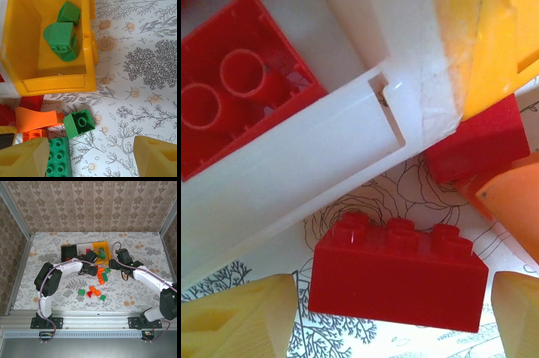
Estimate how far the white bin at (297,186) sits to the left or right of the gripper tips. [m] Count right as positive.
-0.025
